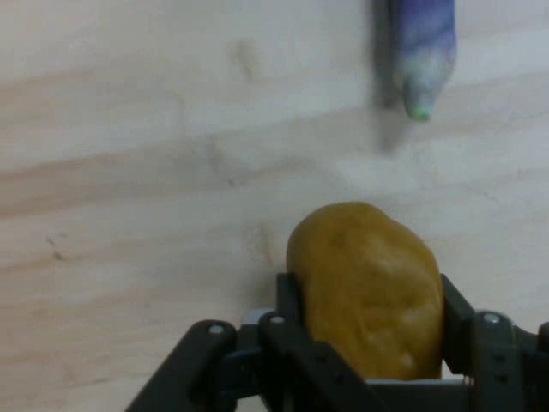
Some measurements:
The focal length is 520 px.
Operator: In terms of depth, which comes first from the camera: the spot at pixel (99, 263) or the potato @ (370, 287)? Reply in plain English.
Robot: It's the potato @ (370, 287).
Operator: How far from the spot at pixel (506, 225) is the potato @ (370, 287)? Reply in plain English.
Robot: Just about 0.132 m.
Operator: The spot at pixel (120, 335): less than 0.1 m from camera? Write 1 for yes and 0 for no.
Robot: 0
